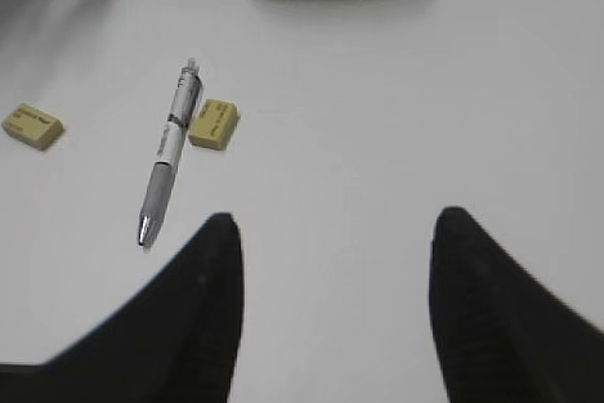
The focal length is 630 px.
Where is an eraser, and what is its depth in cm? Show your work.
Position in the image: (35, 128)
Endpoints: (9, 115), (56, 138)
Apparent size = √((56 − 9)² + (138 − 115)²) = 52 px
True size ≈ 3.4 cm
Distance = focal length × true size / apparent size = 630 × 3.4 / 52 = 41.2 cm
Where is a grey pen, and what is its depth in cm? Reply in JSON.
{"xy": [189, 86], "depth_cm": 43.0}
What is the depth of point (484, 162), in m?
0.397
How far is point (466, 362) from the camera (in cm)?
9.6
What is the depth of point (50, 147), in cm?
41.1
